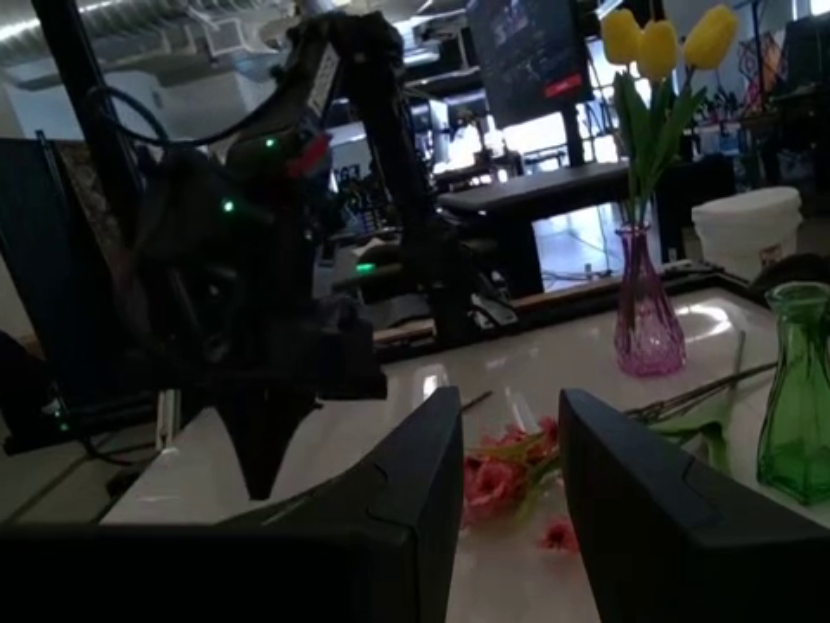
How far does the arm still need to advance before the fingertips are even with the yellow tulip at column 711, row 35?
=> about 391 millimeters
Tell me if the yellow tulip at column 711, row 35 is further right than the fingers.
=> yep
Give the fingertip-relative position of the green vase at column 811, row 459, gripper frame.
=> right 205 millimeters, down 146 millimeters and forward 194 millimeters
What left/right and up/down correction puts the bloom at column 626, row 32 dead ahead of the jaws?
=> right 126 millimeters and up 111 millimeters
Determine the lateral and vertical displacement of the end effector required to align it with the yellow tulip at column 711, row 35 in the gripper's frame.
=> right 187 millimeters and up 107 millimeters
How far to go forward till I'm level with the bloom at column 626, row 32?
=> about 413 millimeters
